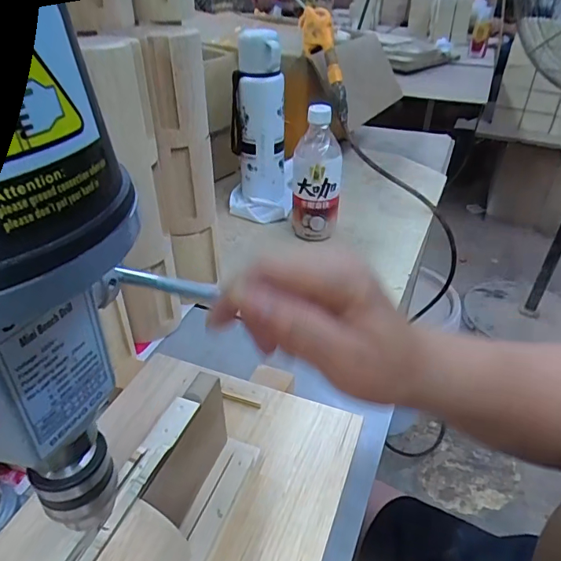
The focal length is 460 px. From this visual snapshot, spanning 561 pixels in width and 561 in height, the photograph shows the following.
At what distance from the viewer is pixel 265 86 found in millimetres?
658

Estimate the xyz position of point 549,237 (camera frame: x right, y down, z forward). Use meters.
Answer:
(1.217, -0.194, 2.071)

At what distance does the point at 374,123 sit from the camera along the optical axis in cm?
108.4

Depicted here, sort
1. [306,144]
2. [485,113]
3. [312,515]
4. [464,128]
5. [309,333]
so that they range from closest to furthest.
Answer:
[309,333]
[312,515]
[306,144]
[485,113]
[464,128]

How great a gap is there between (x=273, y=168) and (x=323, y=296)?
1.895 feet

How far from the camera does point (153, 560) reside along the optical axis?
0.24 metres

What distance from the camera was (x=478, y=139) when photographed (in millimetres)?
2147

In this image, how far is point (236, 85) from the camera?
26.31 inches

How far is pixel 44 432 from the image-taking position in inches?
6.21

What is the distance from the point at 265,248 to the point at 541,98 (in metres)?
1.79

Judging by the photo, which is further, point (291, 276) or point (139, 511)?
point (139, 511)

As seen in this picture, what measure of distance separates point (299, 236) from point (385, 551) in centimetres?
41.0

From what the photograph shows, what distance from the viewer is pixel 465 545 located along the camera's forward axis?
17.04 inches

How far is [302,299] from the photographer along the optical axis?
185 mm

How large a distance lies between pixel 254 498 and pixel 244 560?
0.04m

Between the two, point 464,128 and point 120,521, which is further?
point 464,128

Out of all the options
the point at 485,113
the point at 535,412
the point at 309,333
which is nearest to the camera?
the point at 309,333

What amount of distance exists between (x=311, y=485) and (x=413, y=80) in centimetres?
155.2

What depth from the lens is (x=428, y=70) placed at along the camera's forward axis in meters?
1.69

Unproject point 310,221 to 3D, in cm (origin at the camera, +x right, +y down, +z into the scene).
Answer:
(4.3, -8.5, 65.7)

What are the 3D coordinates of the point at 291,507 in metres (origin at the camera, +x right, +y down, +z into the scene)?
(0.008, 0.163, 0.329)

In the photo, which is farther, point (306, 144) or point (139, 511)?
point (306, 144)

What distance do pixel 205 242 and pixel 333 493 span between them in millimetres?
305
